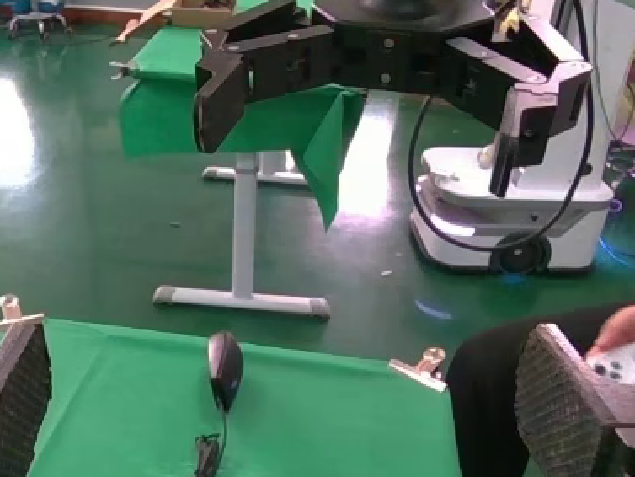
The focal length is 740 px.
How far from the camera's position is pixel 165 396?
0.834m

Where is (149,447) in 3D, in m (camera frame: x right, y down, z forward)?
(-0.183, 0.226, 0.763)

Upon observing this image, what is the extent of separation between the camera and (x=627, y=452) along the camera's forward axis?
11.8 centimetres

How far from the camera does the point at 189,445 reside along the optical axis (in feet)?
2.529

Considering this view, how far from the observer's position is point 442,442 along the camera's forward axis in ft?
2.714

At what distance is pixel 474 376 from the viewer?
895 millimetres

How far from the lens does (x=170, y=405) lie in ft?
2.703

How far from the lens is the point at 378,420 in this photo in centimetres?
84.4

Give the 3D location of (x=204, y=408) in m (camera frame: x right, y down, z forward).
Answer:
(-0.131, 0.197, 0.827)

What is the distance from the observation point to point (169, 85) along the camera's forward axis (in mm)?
1990

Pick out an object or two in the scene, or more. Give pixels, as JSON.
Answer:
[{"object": "black mouse", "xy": [223, 369]}]
